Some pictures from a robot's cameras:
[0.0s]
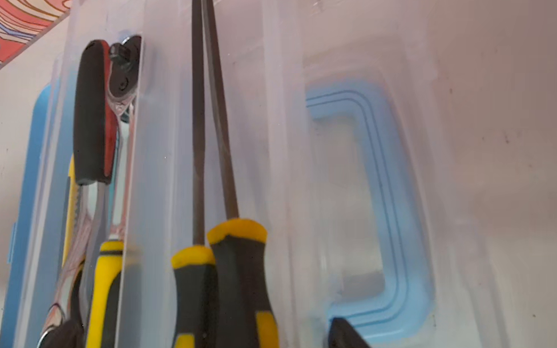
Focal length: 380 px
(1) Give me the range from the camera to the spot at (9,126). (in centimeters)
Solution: 51.3
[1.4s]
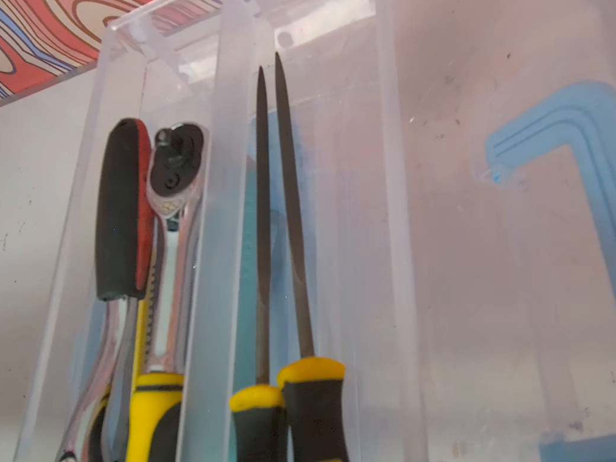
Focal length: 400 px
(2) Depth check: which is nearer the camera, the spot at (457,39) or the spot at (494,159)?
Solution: spot at (494,159)
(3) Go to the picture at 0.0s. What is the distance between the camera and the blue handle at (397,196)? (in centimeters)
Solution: 21.9
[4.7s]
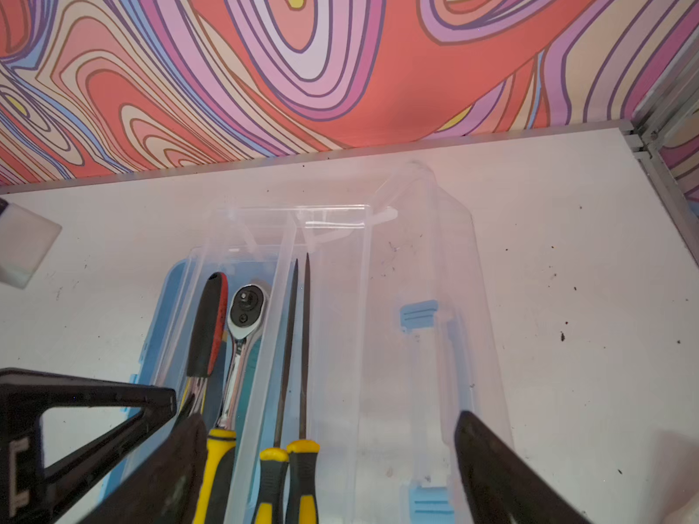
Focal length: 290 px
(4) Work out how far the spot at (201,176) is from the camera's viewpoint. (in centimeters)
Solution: 48.3
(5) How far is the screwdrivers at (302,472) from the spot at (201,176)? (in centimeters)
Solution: 47.1
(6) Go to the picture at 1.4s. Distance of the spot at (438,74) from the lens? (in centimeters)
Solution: 30.0
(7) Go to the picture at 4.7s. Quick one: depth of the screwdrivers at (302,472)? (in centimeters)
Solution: 14.7
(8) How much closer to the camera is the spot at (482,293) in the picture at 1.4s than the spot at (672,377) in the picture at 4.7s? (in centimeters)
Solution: 5.6
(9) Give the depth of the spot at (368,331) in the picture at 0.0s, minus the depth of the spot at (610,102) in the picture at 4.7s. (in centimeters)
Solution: -22.0
